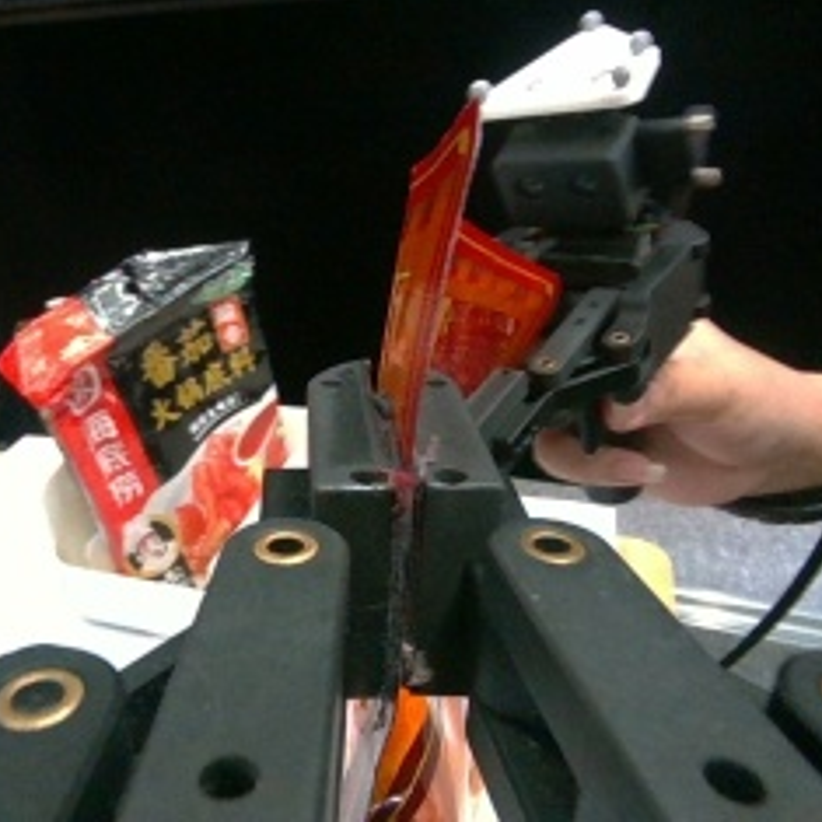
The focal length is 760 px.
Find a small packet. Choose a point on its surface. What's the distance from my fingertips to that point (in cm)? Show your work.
Where the fingertips would meet: pixel (369, 453), depth ≈ 11.4 cm
Small packet: pixel (138, 365), depth ≈ 40.7 cm
Forward = object depth - fingertip depth = 40.7 - 11.4 = 29.3 cm
Right of the fingertips ≈ -9.9 cm
Down from the fingertips ≈ -2.8 cm
Straight-line distance = √(forward² + right² + down²) = √(29.3² + (-9.9)² + (-2.8)²) = 31.1 cm
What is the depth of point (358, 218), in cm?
115.8
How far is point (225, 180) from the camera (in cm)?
121.6
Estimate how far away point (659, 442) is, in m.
0.300
